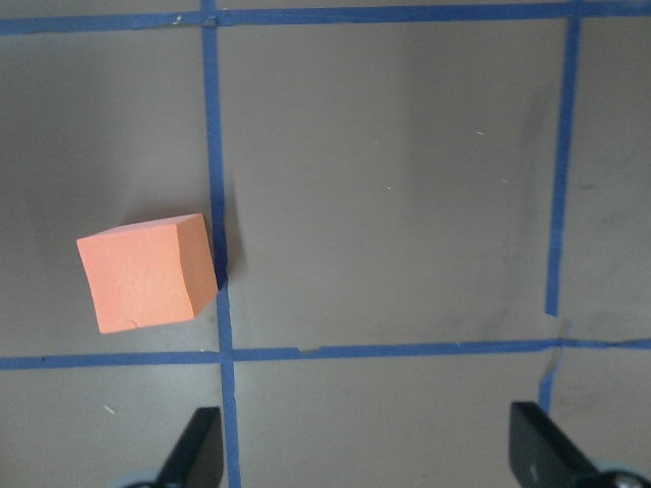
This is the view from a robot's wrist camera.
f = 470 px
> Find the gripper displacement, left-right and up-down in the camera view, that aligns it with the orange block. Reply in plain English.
For a straight-on approach to the orange block, shift the end effector 4.7 in to the left and 1.1 in up.
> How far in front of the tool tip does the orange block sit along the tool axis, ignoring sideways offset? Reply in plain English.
The axial distance from the jaws to the orange block is 5.0 in.
